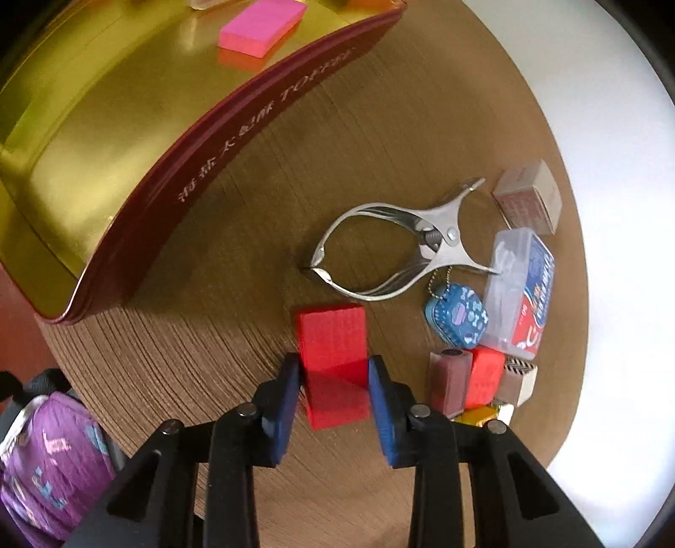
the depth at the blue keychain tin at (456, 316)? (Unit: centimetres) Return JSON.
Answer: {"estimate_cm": 13.5}
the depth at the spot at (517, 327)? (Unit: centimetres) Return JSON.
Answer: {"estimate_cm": 14.5}
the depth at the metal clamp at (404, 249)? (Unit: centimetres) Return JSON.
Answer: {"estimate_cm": 14.3}
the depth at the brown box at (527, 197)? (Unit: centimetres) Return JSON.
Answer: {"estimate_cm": 14.3}
